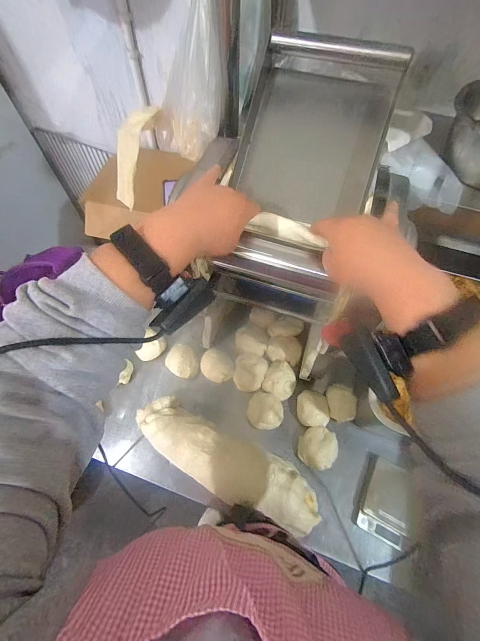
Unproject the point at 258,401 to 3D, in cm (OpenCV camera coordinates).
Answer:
(3.7, 15.9, 57.3)

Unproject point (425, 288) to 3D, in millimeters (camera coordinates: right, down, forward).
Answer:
(151, -26, 237)

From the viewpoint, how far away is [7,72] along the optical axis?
86.2 cm

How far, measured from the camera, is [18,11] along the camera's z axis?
732mm

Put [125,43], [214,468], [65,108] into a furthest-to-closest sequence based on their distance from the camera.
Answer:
[65,108] > [125,43] > [214,468]

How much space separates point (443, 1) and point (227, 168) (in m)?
0.489

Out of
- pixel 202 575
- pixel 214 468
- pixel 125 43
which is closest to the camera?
pixel 202 575

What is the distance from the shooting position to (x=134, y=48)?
68.4cm

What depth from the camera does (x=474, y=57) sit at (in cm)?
52.6

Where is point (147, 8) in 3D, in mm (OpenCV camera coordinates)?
(-198, -665, 623)

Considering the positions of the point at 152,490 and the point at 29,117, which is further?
the point at 29,117

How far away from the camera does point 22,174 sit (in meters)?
1.022

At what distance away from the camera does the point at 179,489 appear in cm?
55.2

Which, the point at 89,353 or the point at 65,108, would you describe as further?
the point at 65,108

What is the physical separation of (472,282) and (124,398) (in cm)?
73.2

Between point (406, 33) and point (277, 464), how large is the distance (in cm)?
78.7

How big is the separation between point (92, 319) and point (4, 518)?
138 millimetres

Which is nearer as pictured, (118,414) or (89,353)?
(89,353)

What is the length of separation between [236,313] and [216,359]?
0.135 metres

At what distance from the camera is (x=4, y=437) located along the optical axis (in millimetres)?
194

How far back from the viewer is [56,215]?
1200mm

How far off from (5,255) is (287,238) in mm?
1173

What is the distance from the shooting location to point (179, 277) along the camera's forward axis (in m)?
0.282
